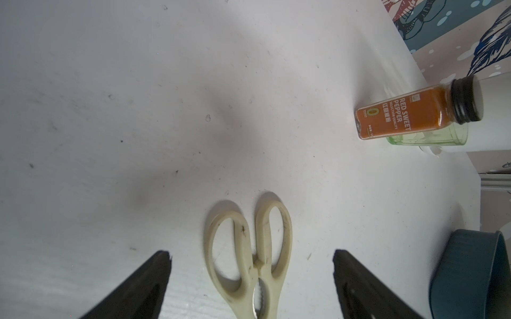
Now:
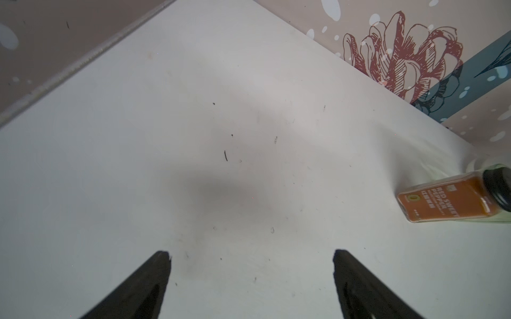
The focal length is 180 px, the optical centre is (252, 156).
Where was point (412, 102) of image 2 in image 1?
[394, 21]
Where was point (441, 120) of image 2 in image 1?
[410, 51]
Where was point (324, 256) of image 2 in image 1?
[270, 158]
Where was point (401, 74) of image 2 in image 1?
out of view
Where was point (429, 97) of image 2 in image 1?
[410, 19]
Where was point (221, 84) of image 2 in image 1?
out of view
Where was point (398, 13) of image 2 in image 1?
out of view
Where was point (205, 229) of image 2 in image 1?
[94, 97]
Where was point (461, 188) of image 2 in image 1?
[425, 97]
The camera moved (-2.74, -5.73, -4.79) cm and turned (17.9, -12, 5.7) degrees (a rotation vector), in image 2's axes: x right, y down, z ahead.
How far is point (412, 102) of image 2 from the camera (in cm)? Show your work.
In image 1: (394, 21)
Lens distortion: small, but non-square pixels can throw off triangulation
Depth by eye ≈ 42.6 cm
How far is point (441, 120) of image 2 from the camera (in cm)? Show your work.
In image 1: (410, 51)
Lens distortion: small, but non-square pixels can throw off triangulation
Depth by eye ≈ 43.2 cm
